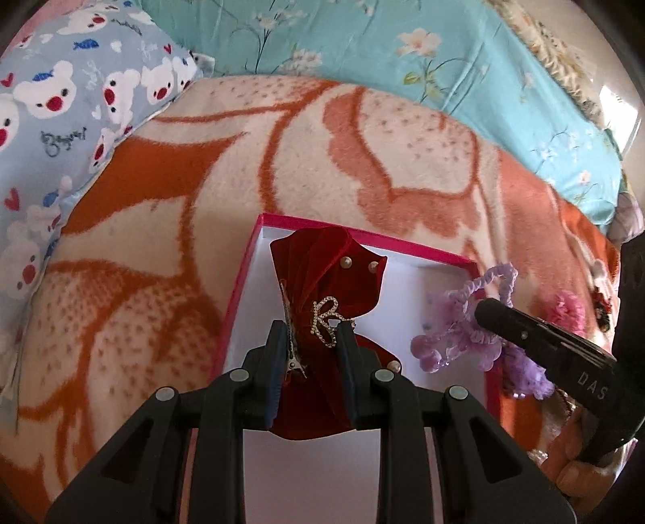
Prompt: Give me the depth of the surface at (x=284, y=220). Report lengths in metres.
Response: 0.194m.

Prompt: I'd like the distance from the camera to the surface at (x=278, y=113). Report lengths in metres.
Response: 0.277m.

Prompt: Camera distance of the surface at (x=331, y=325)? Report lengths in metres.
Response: 0.128m.

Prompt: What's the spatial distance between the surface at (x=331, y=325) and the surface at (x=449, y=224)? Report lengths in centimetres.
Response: 21.9cm.

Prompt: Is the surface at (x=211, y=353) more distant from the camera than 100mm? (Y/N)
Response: Y.

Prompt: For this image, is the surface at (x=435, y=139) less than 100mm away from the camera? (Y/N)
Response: N.

